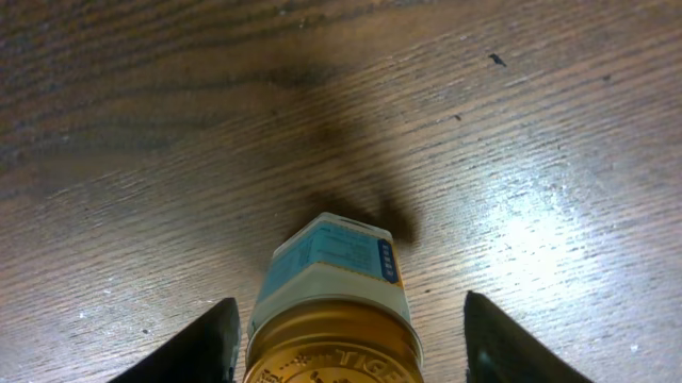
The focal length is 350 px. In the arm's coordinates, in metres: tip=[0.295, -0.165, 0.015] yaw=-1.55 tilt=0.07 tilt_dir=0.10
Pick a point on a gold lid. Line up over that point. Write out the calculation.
Gold lid: pixel (335, 340)
Going straight down, the gripper lands at: (338, 266)
Gap right in the image ≈ 0.000 m
Gap up in the image ≈ 0.012 m (as if seen from straight overhead; perspective puts the point's pixel below the landing spot)
Image right, in the arm's axes = (cos(yaw), sin(yaw)) = (cos(-1.55), sin(-1.55)) = (0.021, -1.000)
Image up, in the arm's axes = (-sin(yaw), cos(yaw)) = (1.000, 0.021)
Move = gap right · image right + gap up · image up = 0.000 · (0.021, -1.000) + 0.012 · (1.000, 0.021) = (0.012, 0.000) m
Target = tip + move = (0.295, -0.165) + (0.012, 0.000) = (0.307, -0.165) m
Distance to move = √(0.012² + 0.000²) = 0.012 m
Lined up already (within 0.02 m)? 0.012 < 0.02, so yes
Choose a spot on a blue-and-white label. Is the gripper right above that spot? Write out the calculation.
Blue-and-white label: pixel (333, 245)
Going straight down, the gripper lands at: (338, 266)
Gap right in the image ≈ -0.001 m
Gap up in the image ≈ 0.018 m
Image right, in the arm's axes = (cos(yaw), sin(yaw)) = (cos(-1.55), sin(-1.55)) = (0.021, -1.000)
Image up, in the arm's axes = (-sin(yaw), cos(yaw)) = (1.000, 0.021)
Move = gap right · image right + gap up · image up = -0.001 · (0.021, -1.000) + 0.018 · (1.000, 0.021) = (0.018, 0.001) m
Target = tip + move = (0.295, -0.165) + (0.018, 0.001) = (0.313, -0.164) m
Distance to move = √(0.018² + 0.001²) = 0.018 m
Lined up (within 0.02 m)? 0.018 < 0.02, so yes
